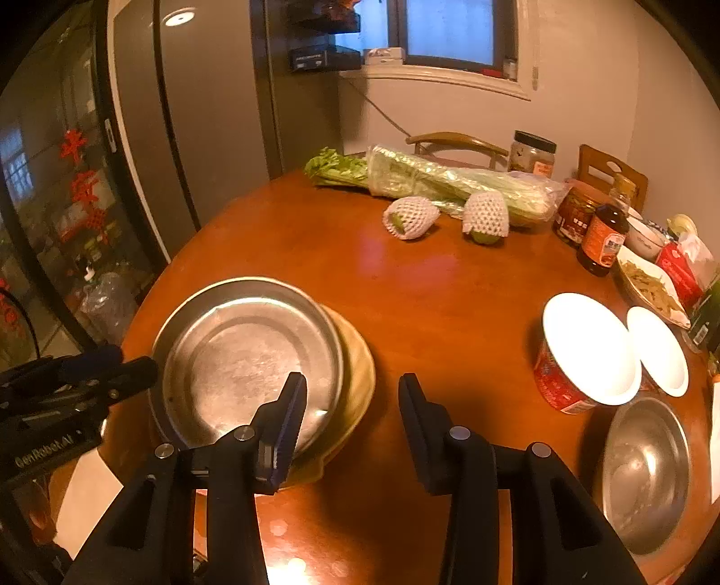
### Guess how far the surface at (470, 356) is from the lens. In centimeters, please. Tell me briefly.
In this image, the depth of the surface at (470, 356) is roughly 21.5 centimeters.

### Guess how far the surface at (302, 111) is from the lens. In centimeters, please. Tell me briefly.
In this image, the depth of the surface at (302, 111) is roughly 86.6 centimeters.

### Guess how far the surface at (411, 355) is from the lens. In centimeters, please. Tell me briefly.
In this image, the depth of the surface at (411, 355) is roughly 21.9 centimeters.

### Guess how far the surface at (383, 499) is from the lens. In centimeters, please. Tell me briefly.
In this image, the depth of the surface at (383, 499) is roughly 14.2 centimeters.

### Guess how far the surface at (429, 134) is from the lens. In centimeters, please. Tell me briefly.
In this image, the depth of the surface at (429, 134) is roughly 107.3 centimeters.

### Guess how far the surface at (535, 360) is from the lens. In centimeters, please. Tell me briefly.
In this image, the depth of the surface at (535, 360) is roughly 20.7 centimeters.

